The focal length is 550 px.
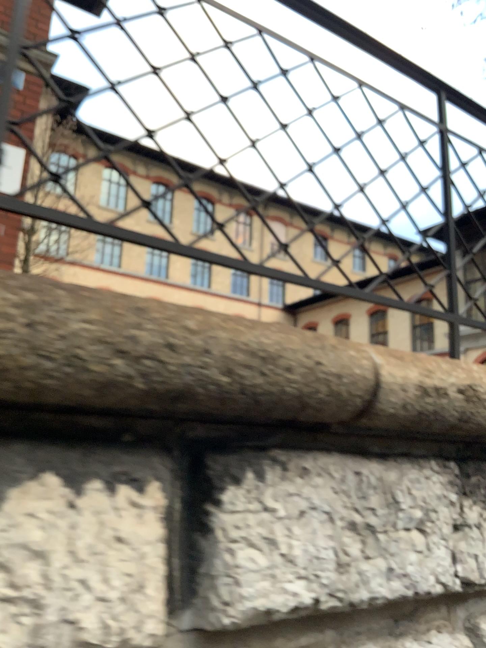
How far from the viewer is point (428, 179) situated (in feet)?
5.84

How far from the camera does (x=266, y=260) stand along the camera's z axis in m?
1.33

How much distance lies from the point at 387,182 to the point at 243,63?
1.85 ft

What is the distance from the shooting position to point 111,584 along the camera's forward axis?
2.90 ft

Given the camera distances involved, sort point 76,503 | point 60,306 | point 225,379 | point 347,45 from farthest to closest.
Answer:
point 347,45
point 225,379
point 76,503
point 60,306

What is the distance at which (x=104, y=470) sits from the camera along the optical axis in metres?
0.93

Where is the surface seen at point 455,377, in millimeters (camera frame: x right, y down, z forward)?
(502, 141, 1287)

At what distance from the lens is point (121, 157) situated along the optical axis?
116cm

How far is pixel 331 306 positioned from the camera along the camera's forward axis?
145cm

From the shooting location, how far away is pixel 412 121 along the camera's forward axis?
177 cm

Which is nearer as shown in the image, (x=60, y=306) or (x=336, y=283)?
(x=60, y=306)

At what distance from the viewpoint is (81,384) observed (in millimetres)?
860

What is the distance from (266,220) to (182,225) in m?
0.23

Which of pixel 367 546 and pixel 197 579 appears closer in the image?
pixel 197 579

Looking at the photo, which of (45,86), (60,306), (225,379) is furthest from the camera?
(45,86)

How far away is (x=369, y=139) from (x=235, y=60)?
0.48m

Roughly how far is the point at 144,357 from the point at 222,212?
51 centimetres

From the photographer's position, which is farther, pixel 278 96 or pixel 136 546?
pixel 278 96

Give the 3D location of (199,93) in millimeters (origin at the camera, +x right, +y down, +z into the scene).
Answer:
(-101, -539, 1322)

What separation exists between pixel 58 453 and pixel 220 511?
33cm

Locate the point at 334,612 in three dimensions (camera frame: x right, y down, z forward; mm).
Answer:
(205, 656, 1217)

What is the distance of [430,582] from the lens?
4.14 feet

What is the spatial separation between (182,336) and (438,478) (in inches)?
32.8
